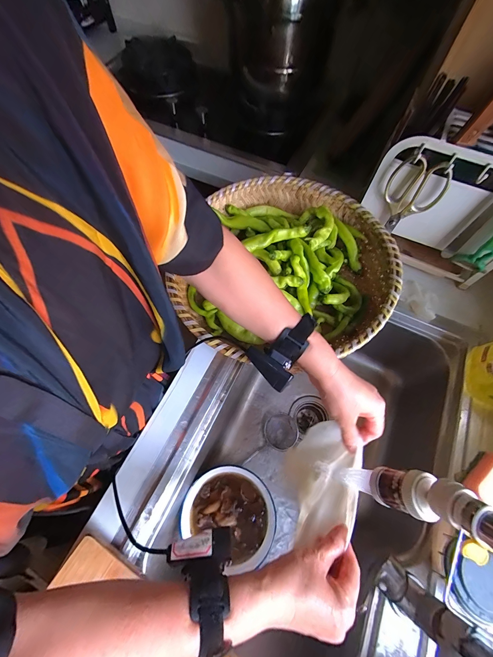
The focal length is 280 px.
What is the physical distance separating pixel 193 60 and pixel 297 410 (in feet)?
3.817

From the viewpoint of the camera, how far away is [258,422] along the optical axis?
0.686m

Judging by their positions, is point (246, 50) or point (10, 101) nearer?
point (10, 101)

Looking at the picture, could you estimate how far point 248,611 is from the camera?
249 millimetres

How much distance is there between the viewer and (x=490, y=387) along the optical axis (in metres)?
0.478

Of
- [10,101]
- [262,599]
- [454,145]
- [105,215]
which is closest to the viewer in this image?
[10,101]

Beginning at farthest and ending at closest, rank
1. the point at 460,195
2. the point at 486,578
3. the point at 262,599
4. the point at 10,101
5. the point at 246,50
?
the point at 246,50 → the point at 460,195 → the point at 486,578 → the point at 262,599 → the point at 10,101

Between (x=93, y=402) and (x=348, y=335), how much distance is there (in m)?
0.447

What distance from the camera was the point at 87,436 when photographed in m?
0.232

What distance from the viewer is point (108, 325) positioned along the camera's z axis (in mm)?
242

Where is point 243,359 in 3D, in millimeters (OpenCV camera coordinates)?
(-4, 50, 442)

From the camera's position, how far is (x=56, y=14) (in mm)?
138

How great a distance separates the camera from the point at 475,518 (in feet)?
0.696

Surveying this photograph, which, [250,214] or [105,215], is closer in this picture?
[105,215]

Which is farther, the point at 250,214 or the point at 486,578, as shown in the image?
the point at 250,214

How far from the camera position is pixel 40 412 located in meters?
0.188

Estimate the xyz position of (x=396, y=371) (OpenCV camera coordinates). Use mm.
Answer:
(364, 105, 669)

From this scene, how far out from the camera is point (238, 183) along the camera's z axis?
1.933 ft

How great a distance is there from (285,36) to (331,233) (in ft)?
1.707

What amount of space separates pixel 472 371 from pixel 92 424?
62.1cm

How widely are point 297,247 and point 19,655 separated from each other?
0.580 metres

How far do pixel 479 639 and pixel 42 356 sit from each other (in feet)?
1.584

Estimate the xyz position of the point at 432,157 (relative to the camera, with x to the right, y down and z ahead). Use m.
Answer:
(0.306, -0.282, 0.455)
